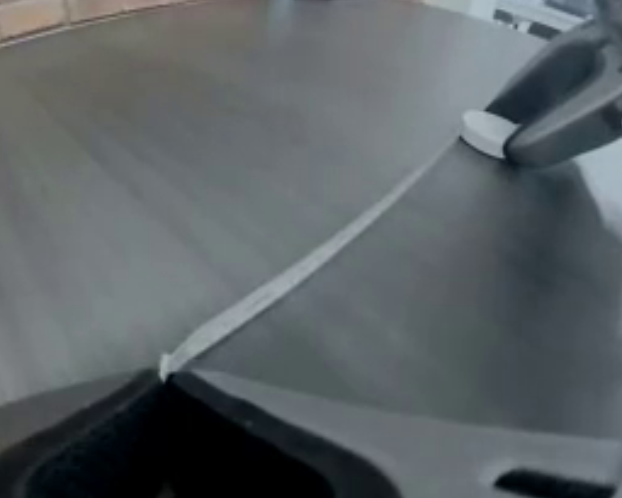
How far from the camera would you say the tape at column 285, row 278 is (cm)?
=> Roughly 15.3cm.
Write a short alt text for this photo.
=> A pale strip is stretched between two dark grippers above a grey surface.
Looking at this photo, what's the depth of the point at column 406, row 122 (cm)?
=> Roughly 27.7cm.
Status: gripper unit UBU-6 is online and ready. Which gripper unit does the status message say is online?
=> Unit UBU-6
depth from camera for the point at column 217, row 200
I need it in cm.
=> Roughly 18.0cm.
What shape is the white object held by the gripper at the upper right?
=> It looks like a flat, round disc.
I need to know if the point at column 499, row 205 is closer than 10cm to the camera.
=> Nope.
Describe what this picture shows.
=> A wrist-level view shows dark gripper fingers at the bottom holding one end of a thin, light strip, which runs across a grey surface to a white piece held by another dark gripper.
